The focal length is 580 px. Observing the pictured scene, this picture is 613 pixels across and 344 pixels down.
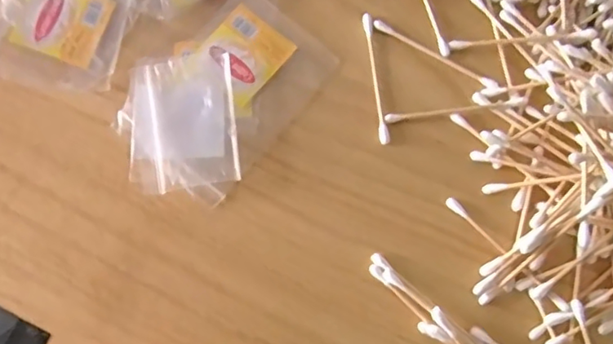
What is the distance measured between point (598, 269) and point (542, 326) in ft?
0.131

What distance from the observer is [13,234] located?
10.75 inches

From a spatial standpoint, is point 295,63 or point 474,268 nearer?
point 474,268

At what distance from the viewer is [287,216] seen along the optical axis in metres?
0.277

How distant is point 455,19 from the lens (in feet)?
0.992

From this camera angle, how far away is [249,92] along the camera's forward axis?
0.949 feet

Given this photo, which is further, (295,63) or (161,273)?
(295,63)

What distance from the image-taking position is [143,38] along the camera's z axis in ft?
0.975

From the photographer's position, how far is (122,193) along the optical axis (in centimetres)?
27.8

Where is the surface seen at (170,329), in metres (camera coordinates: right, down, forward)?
(-0.061, 0.071, 0.260)

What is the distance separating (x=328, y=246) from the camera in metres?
0.273

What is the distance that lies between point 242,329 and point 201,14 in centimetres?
16.1

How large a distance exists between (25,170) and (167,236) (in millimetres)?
77

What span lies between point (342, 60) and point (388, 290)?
11.8 centimetres

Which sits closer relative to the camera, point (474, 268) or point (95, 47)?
point (474, 268)

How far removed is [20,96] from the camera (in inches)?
11.39

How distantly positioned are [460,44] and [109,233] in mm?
199

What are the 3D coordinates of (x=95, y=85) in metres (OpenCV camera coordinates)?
(-0.106, -0.044, 0.291)

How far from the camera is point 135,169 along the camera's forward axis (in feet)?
0.899

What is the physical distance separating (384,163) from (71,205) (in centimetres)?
15.2

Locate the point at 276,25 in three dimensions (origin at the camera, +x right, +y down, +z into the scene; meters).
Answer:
(-0.016, -0.076, 0.299)
